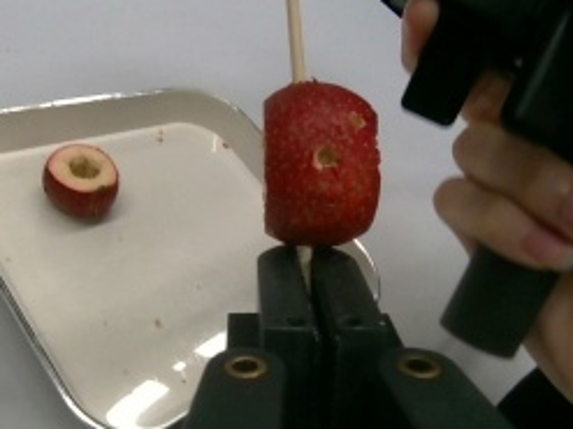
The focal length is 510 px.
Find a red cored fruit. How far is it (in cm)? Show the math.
Position in the image: (82, 177)
Endpoints: (42, 180), (117, 180)
Size in the image = 117 - 42 = 75 px
Physical size ≈ 2.8 cm
Depth = focal length × physical size / size in the image = 510 × 2.8 / 75 = 19.0 cm
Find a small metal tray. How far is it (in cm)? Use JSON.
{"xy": [121, 286], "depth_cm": 19.5}
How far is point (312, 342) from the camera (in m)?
0.079
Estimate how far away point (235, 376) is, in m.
0.069
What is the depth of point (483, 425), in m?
0.058
